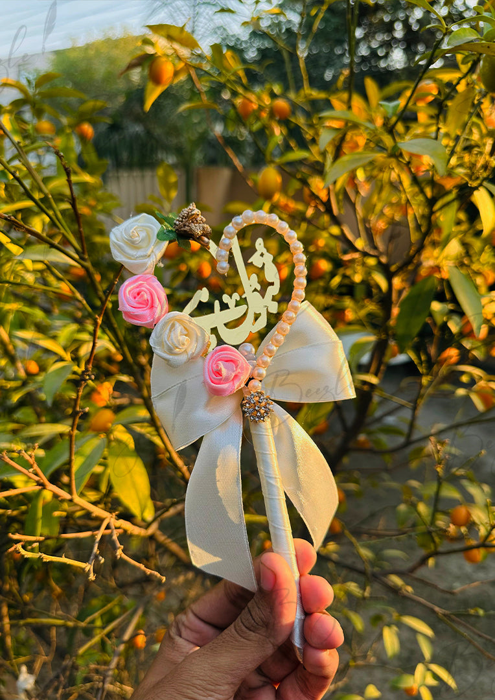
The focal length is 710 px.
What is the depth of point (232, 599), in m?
0.409
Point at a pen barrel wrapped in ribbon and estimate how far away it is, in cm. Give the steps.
Location: (278, 514)
Opposite edges: (260, 422), (302, 659)
Size in the image = sqrt((302 - 260)^2 + (659 - 422)^2) = 241 px
True size ≈ 11.3 cm
Depth = focal length * true size / size in the image = 710 * 11.3 / 241 = 33.3 cm
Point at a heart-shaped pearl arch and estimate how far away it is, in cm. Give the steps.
Location: (297, 283)
Opposite edges: (260, 210), (260, 388)
Size in the image = 388 - 210 = 178 px
True size ≈ 8.2 cm
Depth = focal length * true size / size in the image = 710 * 8.2 / 178 = 32.7 cm
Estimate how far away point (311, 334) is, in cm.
34.0
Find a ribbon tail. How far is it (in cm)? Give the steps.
Location: (219, 507)
Opposite edges: (218, 426), (223, 577)
Size in the image = sqrt((223 - 218)^2 + (577 - 426)^2) = 151 px
True size ≈ 7.0 cm
Depth = focal length * true size / size in the image = 710 * 7.0 / 151 = 32.9 cm
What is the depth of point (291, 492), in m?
0.342
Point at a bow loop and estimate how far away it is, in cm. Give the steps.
Location: (309, 362)
Opposite edges: (304, 302), (311, 402)
Size in the image = sqrt((311 - 304)^2 + (402 - 302)^2) = 100 px
True size ≈ 4.9 cm
Depth = focal length * true size / size in the image = 710 * 4.9 / 100 = 34.8 cm
